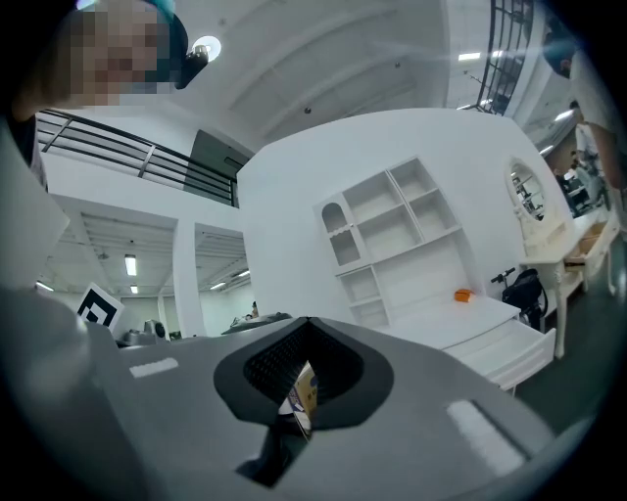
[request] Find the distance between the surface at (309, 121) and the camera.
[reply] Somewhere near 3537 millimetres.
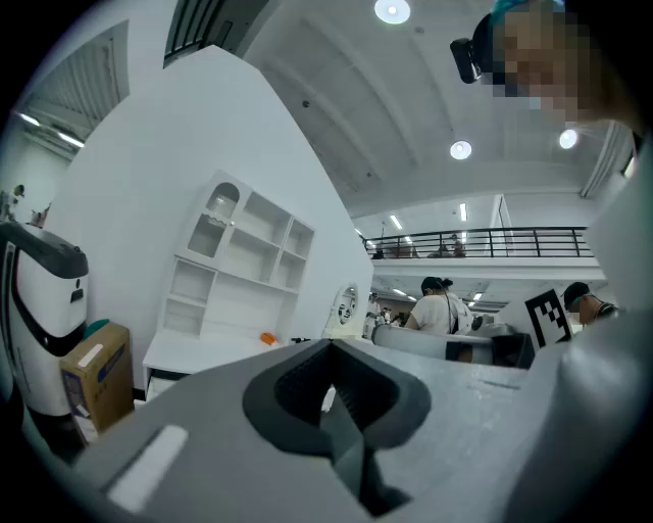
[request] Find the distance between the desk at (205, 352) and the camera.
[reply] Somewhere near 675 millimetres.
